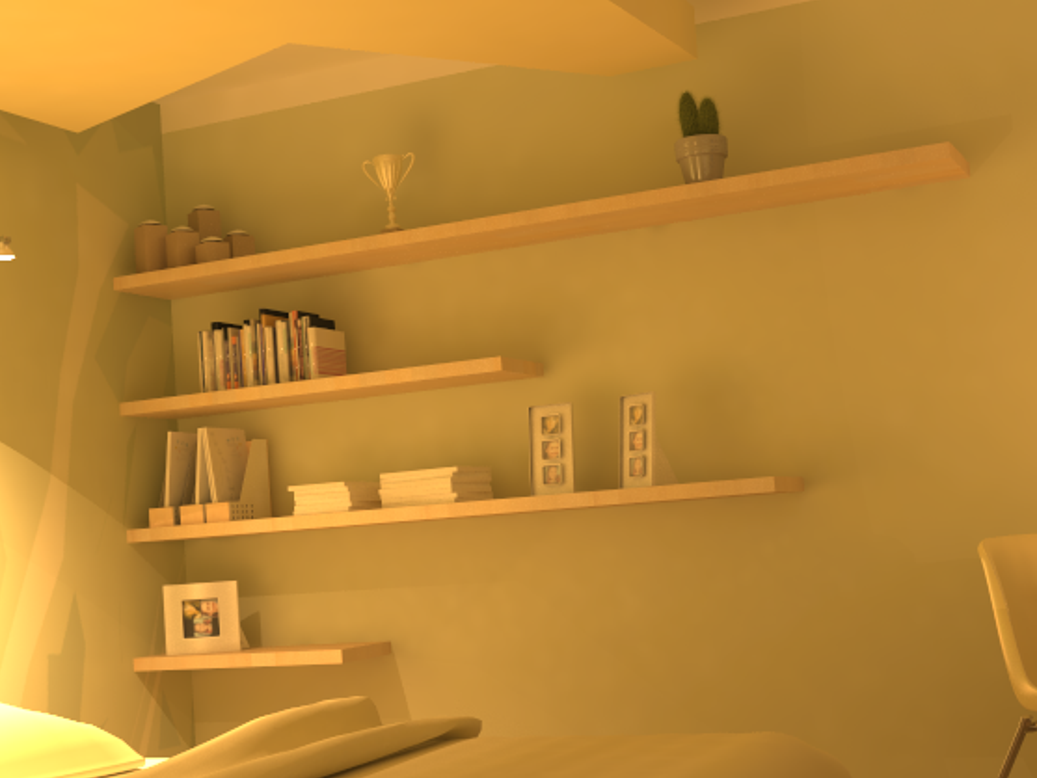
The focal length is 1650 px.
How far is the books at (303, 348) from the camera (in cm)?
510.3
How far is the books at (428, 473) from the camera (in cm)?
488.7
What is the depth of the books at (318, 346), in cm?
507.1
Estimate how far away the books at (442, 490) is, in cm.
487.9
